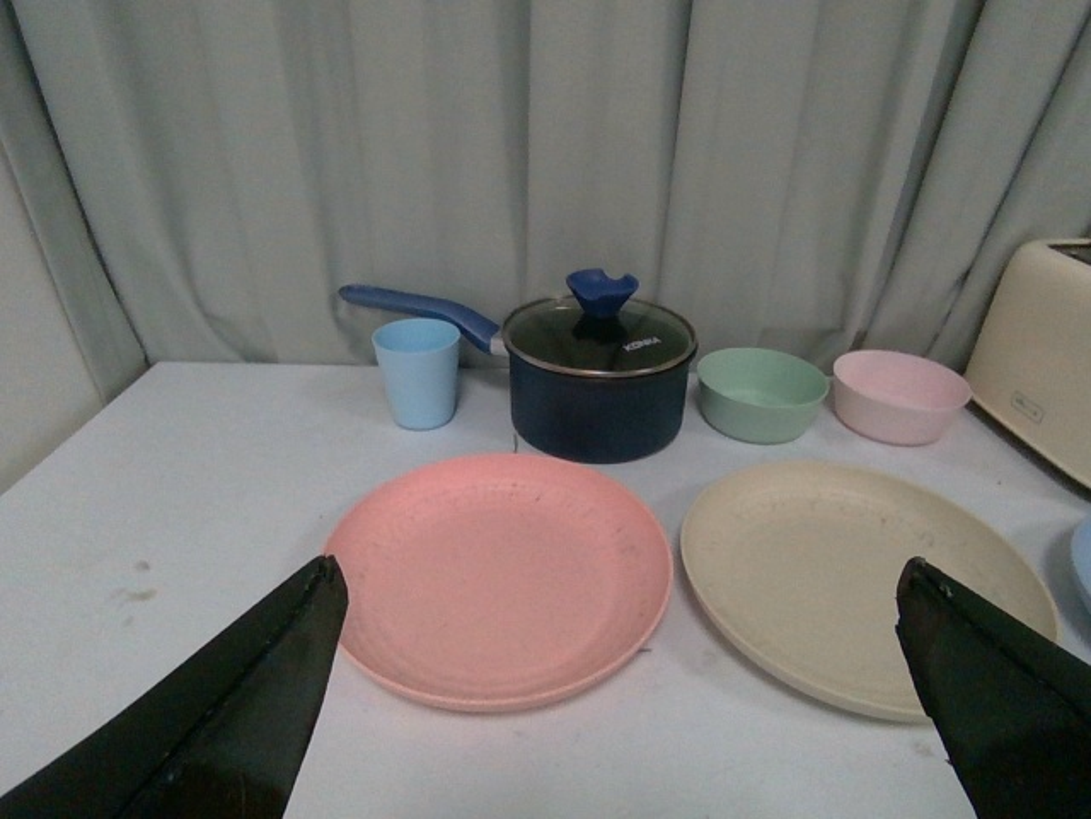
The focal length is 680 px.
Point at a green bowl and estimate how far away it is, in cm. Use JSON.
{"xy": [756, 388], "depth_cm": 67.9}
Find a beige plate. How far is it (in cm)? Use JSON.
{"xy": [796, 546], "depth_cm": 48.6}
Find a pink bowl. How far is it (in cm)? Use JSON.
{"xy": [883, 376], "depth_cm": 67.6}
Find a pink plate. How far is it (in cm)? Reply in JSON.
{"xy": [508, 575], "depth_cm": 45.9}
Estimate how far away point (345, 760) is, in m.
0.348
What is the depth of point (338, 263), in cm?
65.5
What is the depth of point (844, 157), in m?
0.585
